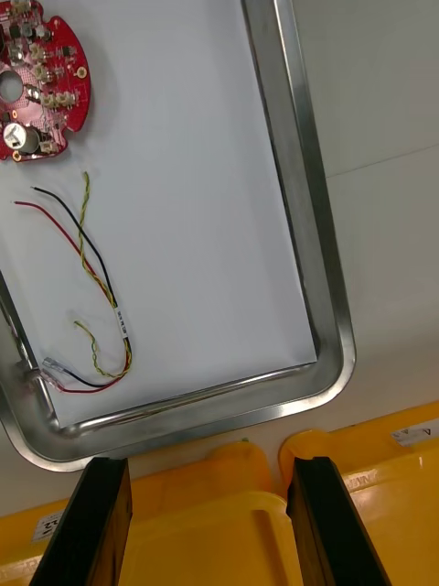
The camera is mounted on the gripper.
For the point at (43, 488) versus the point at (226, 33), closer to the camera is the point at (226, 33).
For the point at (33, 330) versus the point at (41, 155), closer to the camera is the point at (41, 155).
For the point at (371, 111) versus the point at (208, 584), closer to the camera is the point at (371, 111).
